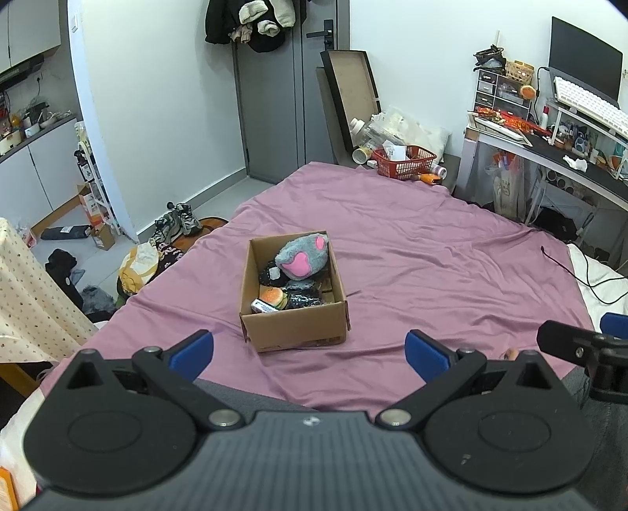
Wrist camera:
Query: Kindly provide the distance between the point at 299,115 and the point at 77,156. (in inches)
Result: 52.0
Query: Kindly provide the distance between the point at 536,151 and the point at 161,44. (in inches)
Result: 65.0
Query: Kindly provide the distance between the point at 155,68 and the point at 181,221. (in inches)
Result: 33.3
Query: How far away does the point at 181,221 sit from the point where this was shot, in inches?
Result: 57.5
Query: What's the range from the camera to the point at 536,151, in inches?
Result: 23.4
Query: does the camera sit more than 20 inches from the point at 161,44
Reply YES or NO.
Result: YES.
